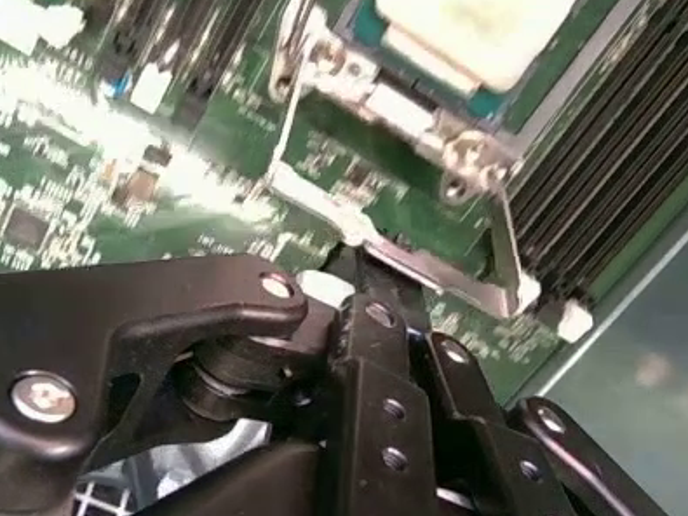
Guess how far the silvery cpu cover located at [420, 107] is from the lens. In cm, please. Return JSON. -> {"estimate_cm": 18.4}
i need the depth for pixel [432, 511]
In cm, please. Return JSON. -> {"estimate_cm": 7.5}
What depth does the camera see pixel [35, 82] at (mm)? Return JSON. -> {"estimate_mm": 181}
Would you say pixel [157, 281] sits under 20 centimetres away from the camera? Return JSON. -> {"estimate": true}
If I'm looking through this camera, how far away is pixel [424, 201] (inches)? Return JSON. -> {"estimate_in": 8.0}
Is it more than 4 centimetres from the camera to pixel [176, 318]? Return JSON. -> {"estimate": true}
